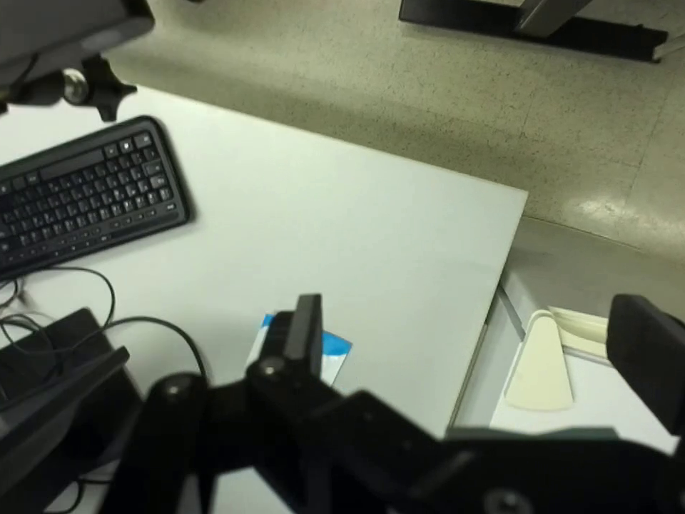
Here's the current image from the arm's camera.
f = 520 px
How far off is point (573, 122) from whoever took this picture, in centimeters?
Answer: Approximately 142.7 centimeters.
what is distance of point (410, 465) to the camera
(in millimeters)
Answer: Estimated at 81 millimeters.
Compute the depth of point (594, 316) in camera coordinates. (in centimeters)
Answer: Somewhere near 63.1 centimeters.
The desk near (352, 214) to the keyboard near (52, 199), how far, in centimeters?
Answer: Straight line: 43.9 centimeters.
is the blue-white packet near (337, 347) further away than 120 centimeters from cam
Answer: no
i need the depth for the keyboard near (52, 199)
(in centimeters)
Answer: Approximately 78.9 centimeters.
